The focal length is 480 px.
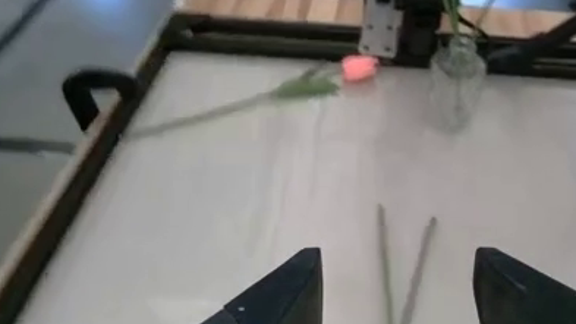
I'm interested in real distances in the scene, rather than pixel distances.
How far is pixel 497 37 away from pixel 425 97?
0.168 meters

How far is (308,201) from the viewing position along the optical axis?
1.718 ft

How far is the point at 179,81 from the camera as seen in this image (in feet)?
2.247

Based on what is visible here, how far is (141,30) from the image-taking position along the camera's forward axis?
2.309 m

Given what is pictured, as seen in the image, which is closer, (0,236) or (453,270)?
(453,270)

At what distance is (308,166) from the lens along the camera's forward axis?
0.560m

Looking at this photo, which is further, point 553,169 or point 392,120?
point 392,120

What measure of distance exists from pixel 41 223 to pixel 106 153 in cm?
11.2

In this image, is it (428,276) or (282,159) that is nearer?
(428,276)

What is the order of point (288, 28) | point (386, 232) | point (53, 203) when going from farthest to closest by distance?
point (288, 28)
point (53, 203)
point (386, 232)

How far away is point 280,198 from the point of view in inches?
20.88

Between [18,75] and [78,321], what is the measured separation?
6.494ft

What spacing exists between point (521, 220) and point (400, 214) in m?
0.130

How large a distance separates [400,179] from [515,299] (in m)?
0.465

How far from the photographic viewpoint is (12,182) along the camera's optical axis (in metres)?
1.722

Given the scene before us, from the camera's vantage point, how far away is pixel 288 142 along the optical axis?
1.932ft

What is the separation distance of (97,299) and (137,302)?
0.123 ft

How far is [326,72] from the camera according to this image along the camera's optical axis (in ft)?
2.215

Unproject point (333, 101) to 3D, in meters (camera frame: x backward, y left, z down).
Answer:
(-0.634, -0.062, -0.079)

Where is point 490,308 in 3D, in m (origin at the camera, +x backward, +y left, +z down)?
(-0.089, -0.040, 0.029)

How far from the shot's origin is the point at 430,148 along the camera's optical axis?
562mm

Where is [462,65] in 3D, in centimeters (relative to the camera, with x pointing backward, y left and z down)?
(-53.2, -20.2, -11.2)

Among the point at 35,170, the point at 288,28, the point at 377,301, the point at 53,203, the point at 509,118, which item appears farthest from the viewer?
the point at 35,170
